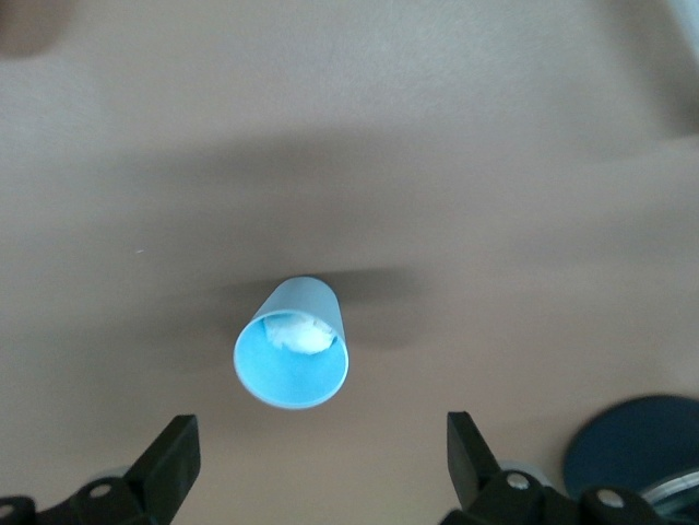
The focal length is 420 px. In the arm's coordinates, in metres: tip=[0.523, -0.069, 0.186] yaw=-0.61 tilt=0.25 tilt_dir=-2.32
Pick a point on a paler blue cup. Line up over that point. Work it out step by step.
Paler blue cup: at (287, 377)
Where the gripper would land: (344, 251)
Gap right in the picture: about -0.044 m
Gap up in the picture: about -0.088 m
Picture right, in the arm's axes = (cos(yaw), sin(yaw)) = (cos(-0.61), sin(-0.61)) = (0.820, -0.573)
Picture up, in the arm's axes = (-sin(yaw), cos(yaw)) = (0.573, 0.820)
Move = gap right * picture right + gap up * picture up = -0.044 * (0.820, -0.573) + (-0.088) * (0.573, 0.820) = (-0.087, -0.047) m
New position = tip + move = (0.523, -0.069) + (-0.087, -0.047) = (0.436, -0.116) m
Length of the move = sqrt((-0.087)^2 + (-0.047)^2) = 0.099 m
Already lined up (within 0.02 m)? 0.099 >= 0.02, so no
